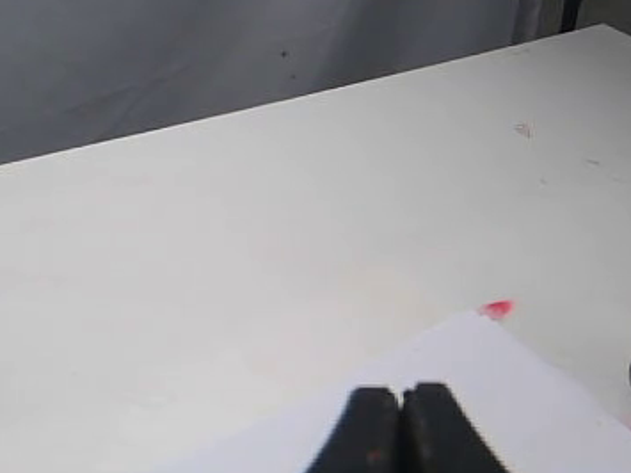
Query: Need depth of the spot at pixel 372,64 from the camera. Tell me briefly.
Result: Roughly 1142mm from the viewpoint.
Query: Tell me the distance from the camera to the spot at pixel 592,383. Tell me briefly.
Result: Depth: 466mm.
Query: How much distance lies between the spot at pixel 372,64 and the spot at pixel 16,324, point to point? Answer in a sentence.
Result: That's roughly 730mm.
